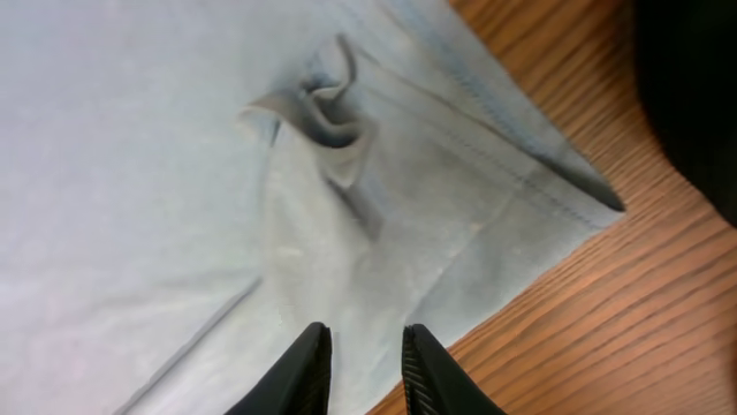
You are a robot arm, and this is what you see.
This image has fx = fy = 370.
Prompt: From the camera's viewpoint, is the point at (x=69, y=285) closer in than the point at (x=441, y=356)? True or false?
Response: False.

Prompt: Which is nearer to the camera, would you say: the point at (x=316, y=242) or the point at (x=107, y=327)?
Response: Measured from the camera, the closer of the point at (x=316, y=242) and the point at (x=107, y=327) is the point at (x=316, y=242).

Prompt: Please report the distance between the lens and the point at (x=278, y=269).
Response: The z-distance from the camera to the point at (x=278, y=269) is 185 millimetres.

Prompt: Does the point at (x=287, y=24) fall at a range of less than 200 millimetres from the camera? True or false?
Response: True.

